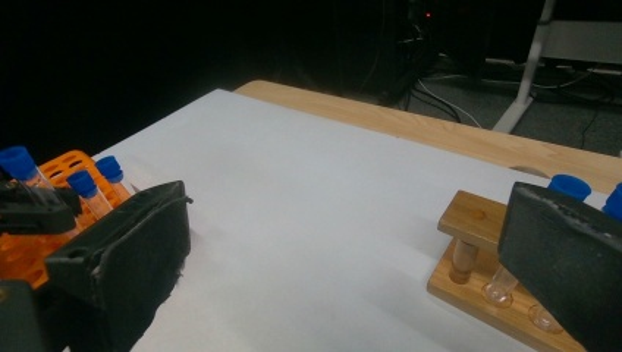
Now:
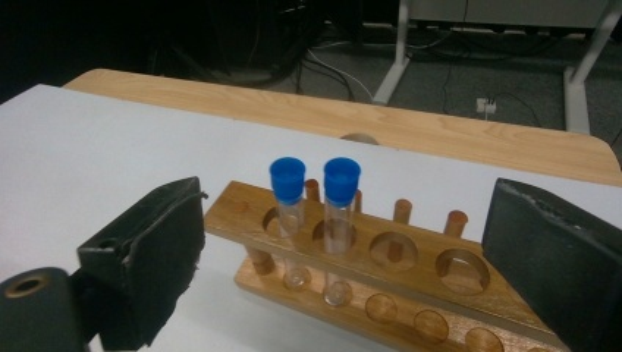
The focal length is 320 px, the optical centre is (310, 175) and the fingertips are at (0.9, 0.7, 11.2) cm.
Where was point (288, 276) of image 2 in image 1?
[486, 289]
